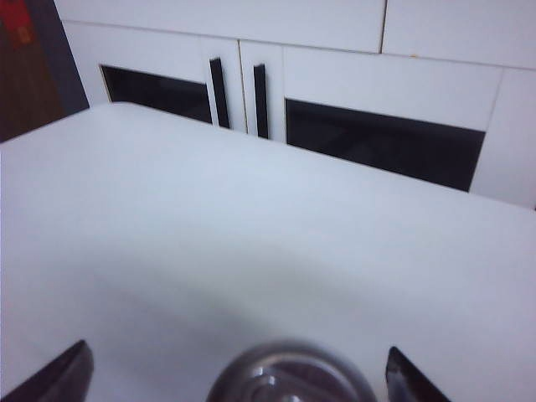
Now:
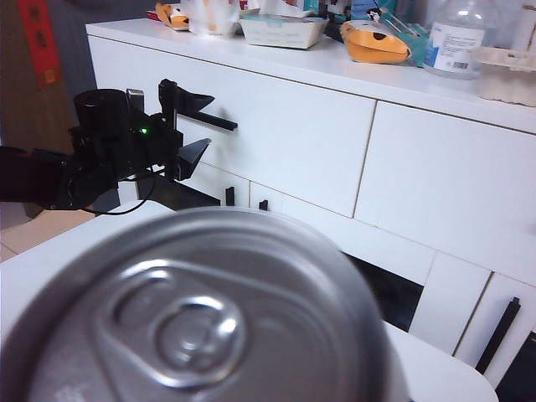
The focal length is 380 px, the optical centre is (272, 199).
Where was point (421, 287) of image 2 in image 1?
[482, 135]
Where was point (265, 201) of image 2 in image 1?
[262, 65]
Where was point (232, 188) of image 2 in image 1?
[218, 60]
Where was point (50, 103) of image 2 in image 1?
[28, 65]
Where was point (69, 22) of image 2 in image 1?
out of view
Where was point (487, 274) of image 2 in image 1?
out of view
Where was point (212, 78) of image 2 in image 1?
out of view
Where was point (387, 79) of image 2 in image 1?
out of view
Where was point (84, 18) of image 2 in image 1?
out of view
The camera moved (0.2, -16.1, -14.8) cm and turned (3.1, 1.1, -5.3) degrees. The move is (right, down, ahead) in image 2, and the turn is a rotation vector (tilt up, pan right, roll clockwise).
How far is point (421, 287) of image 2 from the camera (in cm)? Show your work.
Match in image 1: (482, 135)
Lens distortion: small
Without the rotation = (482, 135) rotated by (-3.1, -1.1, 5.3) degrees = (475, 175)
Parallax in y = 175 − 287 = -112 px
Pixels from centre = 175 − 199 = -24 px
Depth = (focal length × move down − pixels from centre × move ahead) / parallax = (380 × (-16.1) − (-24) × (-14.8)) / (-112) = (-6118 − 355.2) / (-112) = -6473.2 / (-112) = 57.8 cm
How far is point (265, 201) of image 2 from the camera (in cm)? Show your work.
Match in image 1: (262, 65)
Lens distortion: small
Without the rotation = (262, 65) rotated by (-3.1, -1.1, 5.3) degrees = (266, 87)
Parallax in y = 87 − 201 = -114 px
Pixels from centre = 87 − 199 = -112 px
Depth = (focal length × move down − pixels from centre × move ahead) / parallax = (380 × (-16.1) − (-112) × (-14.8)) / (-114) = (-6118 − 1657.6) / (-114) = -7775.6 / (-114) = 68.2 cm
